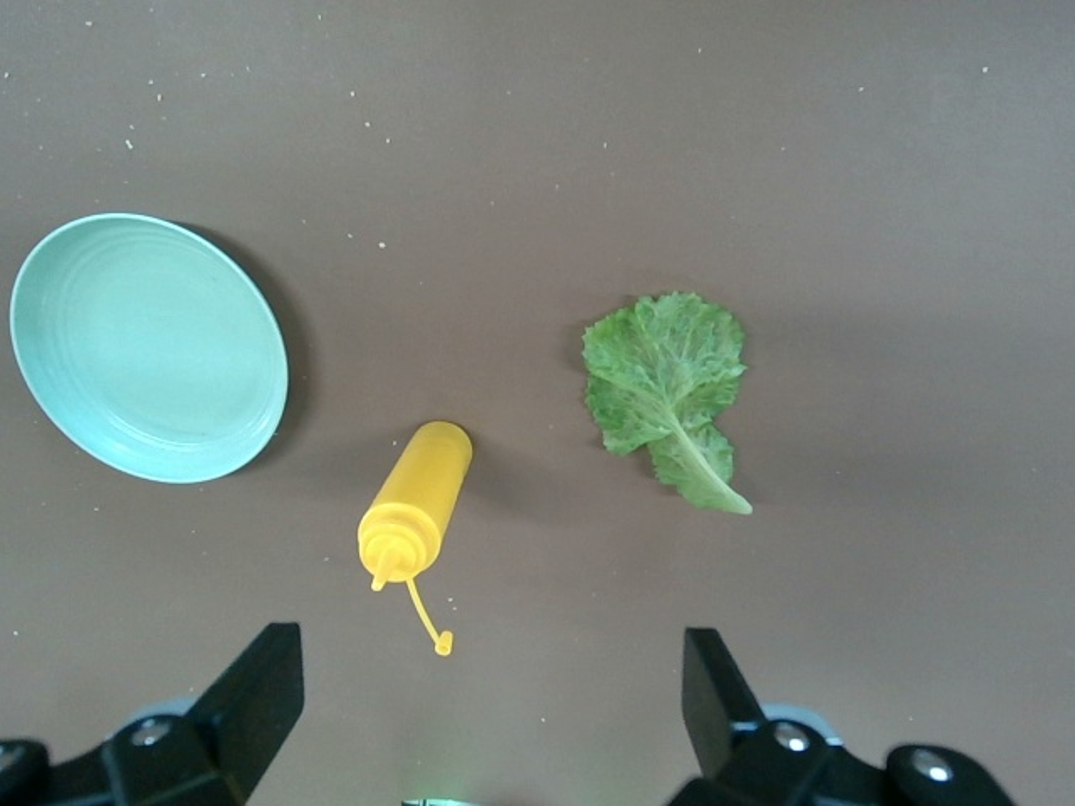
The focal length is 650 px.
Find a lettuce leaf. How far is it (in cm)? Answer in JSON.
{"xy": [665, 368], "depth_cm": 44.8}
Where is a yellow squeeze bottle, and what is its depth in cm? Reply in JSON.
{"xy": [405, 524], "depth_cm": 36.0}
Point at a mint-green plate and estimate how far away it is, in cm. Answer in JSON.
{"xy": [152, 353], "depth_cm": 48.1}
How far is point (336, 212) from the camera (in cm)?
44.1
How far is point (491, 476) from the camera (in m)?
0.51
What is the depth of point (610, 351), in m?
0.45
